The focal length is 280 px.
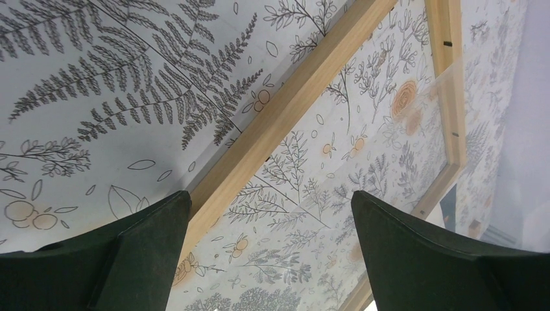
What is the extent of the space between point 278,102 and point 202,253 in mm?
110

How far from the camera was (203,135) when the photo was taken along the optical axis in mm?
151

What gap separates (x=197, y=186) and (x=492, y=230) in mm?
1093

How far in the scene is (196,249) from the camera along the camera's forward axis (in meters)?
0.180

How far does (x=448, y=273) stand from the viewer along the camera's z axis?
0.068 metres

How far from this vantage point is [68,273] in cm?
6.1

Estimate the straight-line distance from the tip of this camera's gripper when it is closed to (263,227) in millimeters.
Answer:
72

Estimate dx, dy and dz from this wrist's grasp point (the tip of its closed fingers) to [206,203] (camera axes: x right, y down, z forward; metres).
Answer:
(-0.036, 0.006, 0.005)

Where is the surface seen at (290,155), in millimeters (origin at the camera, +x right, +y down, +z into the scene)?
(10, -2, 198)

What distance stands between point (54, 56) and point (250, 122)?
0.094 m

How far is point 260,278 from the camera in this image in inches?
9.34

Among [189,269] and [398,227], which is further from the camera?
[189,269]

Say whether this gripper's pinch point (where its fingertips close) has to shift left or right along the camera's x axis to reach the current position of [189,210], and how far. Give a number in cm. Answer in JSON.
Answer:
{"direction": "left", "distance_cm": 4.4}

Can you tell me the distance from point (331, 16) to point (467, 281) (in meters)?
0.159

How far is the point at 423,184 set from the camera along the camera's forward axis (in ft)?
1.254

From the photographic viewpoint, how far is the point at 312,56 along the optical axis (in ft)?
0.555

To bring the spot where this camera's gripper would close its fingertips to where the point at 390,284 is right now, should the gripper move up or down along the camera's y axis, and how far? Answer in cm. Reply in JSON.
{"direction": "down", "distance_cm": 2.7}

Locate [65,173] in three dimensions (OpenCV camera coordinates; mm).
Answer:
(-91, 7, 119)

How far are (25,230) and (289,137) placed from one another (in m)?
0.144

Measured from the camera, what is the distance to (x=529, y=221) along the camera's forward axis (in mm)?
737

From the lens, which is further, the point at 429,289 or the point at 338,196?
the point at 338,196

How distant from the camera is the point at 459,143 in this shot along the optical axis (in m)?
0.366

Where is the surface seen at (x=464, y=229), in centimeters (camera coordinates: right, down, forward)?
(46.9, 17.7, 68.7)

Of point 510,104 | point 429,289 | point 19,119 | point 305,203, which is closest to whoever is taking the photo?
point 429,289

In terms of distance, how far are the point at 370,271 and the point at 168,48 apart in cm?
13.3

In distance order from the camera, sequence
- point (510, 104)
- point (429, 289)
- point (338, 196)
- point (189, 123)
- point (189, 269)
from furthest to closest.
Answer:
point (510, 104), point (338, 196), point (189, 269), point (189, 123), point (429, 289)

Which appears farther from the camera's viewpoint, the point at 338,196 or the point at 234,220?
the point at 338,196
